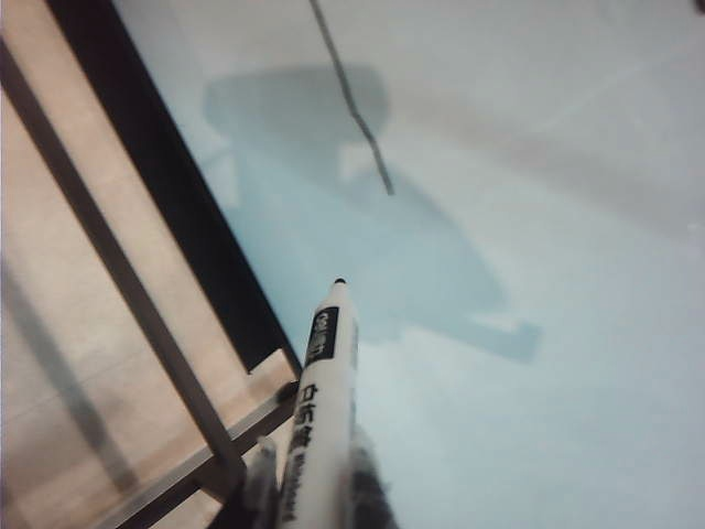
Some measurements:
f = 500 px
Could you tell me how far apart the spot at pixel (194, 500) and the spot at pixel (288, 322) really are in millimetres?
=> Straight line: 635 millimetres.
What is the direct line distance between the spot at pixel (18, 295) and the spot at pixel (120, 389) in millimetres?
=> roughly 224 millimetres
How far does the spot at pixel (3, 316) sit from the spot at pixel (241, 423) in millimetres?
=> Looks like 434 millimetres.
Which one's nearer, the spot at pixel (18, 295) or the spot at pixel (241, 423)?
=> The spot at pixel (18, 295) is closer to the camera.
